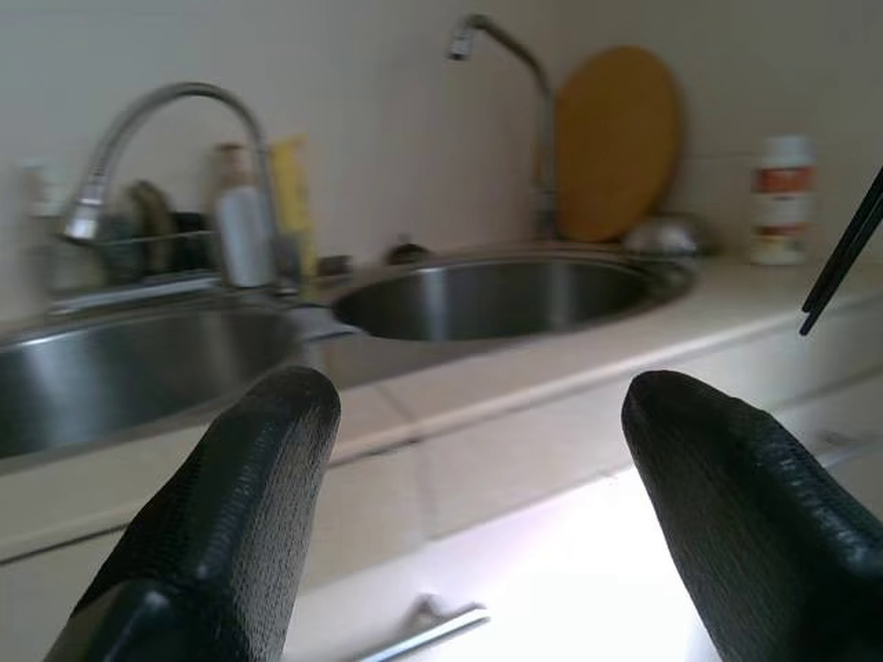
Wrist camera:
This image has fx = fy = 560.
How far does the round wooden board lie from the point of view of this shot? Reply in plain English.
Roughly 796 mm.
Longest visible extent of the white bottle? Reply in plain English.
Roughly 134 mm.
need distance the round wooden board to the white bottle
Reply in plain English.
273 mm or so.
